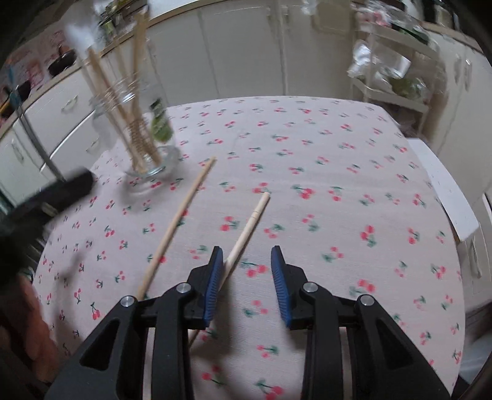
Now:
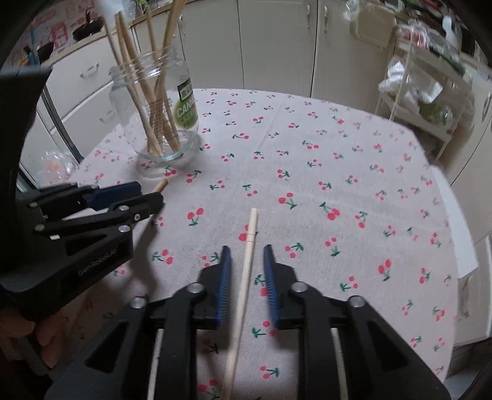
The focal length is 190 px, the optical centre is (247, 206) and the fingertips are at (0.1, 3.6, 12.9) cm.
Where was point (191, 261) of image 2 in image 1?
[181, 256]
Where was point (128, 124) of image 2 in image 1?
[114, 146]
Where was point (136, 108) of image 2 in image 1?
[118, 132]
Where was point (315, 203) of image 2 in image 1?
[290, 187]
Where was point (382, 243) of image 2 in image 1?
[361, 212]
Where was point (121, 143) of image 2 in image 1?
[109, 166]
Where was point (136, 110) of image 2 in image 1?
[118, 134]
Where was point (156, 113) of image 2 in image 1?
[134, 132]
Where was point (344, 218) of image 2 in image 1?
[319, 195]
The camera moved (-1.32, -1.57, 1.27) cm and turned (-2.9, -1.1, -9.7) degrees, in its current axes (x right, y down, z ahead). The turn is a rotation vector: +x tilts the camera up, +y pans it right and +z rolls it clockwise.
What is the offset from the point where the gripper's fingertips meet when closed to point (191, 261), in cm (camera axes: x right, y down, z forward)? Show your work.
In image 1: (181, 256)
Lens distortion: small
Corrected for the turn = (181, 256) rotated by (2.9, 1.1, 9.7) degrees = (179, 234)
Parallax in y = 234 - 261 = -27 px
Pixels from centre = 234 - 206 = 28 px
Depth = (focal length * move down - pixels from centre * move ahead) / parallax = (190 * (-1.57) - 28 * 1.27) / (-27) = (-298.3 - 35.56) / (-27) = -333.86 / (-27) = 12.4 cm
Right of the camera ~ -3.9 cm
Down from the camera ~ 3.8 cm
From the fingertips = (right, down, depth) - fingertips = (-3.9, 3.8, 12.4) - (0.1, 3.6, 12.9) = (-4.0, 0.2, -0.5) cm
Would the fingertips close on that exact spot? maybe
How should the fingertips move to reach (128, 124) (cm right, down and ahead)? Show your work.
In image 1: (114, 146)
Lens distortion: too large to triangulate
Depth ~ 14.3 cm
Right of the camera ~ -11.4 cm
Down from the camera ~ -7.9 cm
From the fingertips = (right, down, depth) - fingertips = (-11.4, -7.9, 14.3) - (0.1, 3.6, 12.9) = (-11.5, -11.5, 1.4) cm
Would the fingertips close on that exact spot? no
